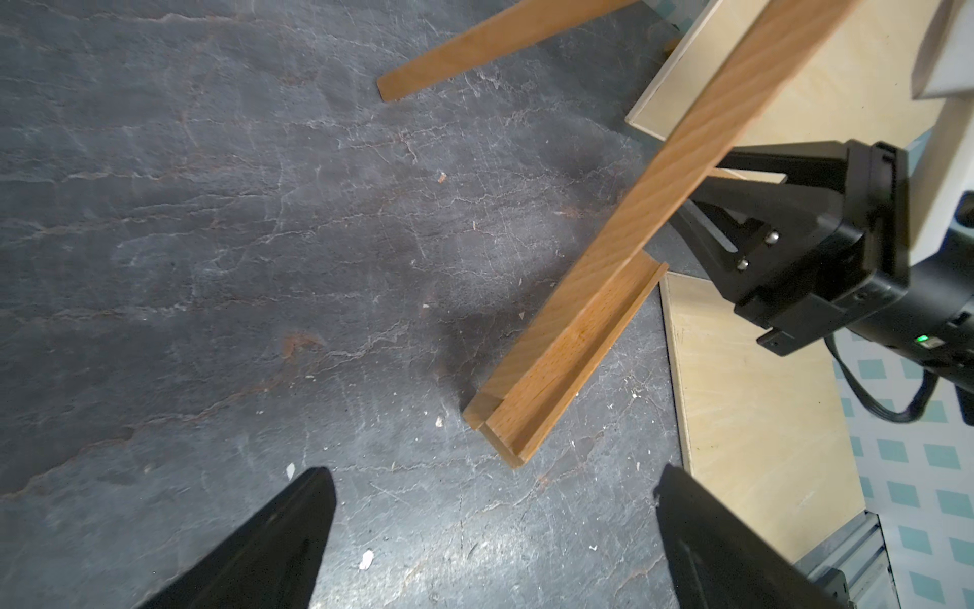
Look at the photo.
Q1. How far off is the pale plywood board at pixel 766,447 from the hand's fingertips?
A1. About 444 mm

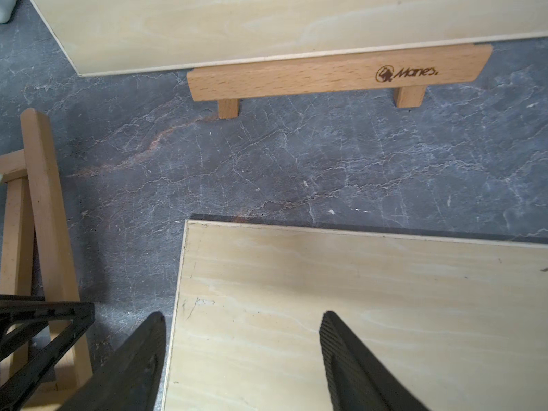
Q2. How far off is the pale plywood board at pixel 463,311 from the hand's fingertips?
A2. About 169 mm

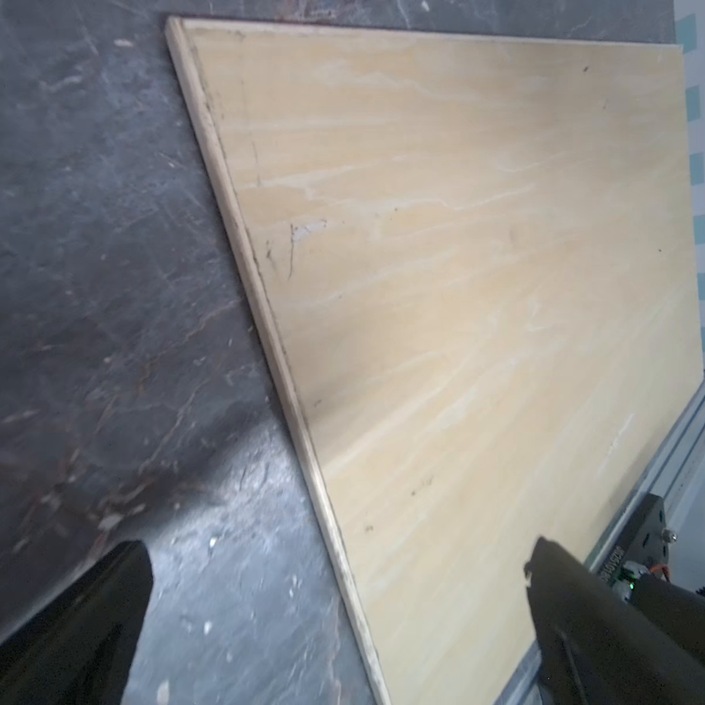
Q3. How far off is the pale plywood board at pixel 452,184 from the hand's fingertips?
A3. About 144 mm

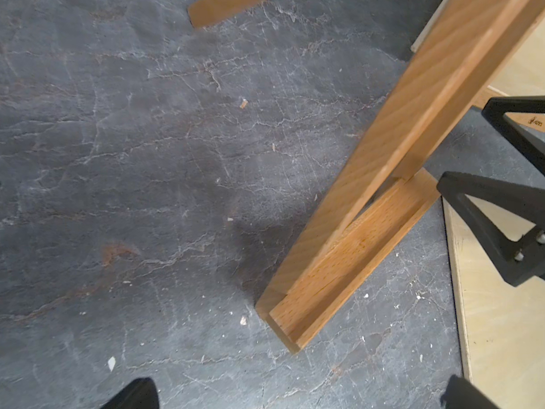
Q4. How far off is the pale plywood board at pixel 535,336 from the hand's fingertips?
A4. About 439 mm

